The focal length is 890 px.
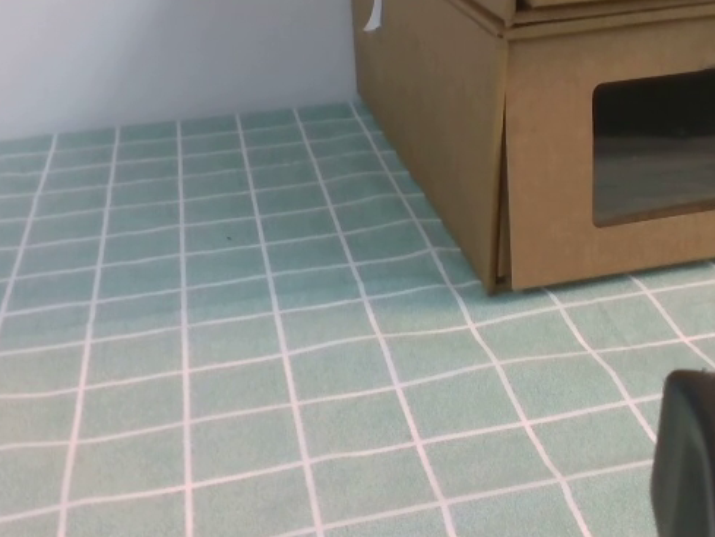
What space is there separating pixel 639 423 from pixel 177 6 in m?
0.538

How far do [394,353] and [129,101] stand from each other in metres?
0.438

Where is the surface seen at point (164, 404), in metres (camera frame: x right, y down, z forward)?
(-0.093, 0.066, 0.436)

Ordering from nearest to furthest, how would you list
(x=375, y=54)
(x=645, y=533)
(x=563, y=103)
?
(x=645, y=533) → (x=563, y=103) → (x=375, y=54)

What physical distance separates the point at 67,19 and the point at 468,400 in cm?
51.3

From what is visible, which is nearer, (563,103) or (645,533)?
(645,533)

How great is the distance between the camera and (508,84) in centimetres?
43.6

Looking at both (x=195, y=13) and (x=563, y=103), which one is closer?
(x=563, y=103)

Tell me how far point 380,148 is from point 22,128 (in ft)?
1.038

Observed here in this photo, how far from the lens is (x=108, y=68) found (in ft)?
2.529

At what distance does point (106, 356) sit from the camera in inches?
18.78

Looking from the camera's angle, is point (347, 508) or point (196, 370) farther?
point (196, 370)

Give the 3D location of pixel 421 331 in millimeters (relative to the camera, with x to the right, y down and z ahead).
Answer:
(34, 34, 475)

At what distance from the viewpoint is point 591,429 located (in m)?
0.397

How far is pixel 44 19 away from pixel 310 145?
24.4cm

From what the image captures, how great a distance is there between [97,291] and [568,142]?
0.940 feet

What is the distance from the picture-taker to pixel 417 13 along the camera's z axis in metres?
0.566

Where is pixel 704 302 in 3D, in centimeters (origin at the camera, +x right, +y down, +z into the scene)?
(18.8, 1.8, 48.0)

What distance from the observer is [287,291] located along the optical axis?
20.54 inches

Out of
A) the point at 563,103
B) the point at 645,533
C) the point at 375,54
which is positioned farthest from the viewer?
the point at 375,54

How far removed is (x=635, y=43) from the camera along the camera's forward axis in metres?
0.438

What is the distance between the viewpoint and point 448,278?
1.713 feet

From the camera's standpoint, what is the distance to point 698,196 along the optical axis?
0.496 meters
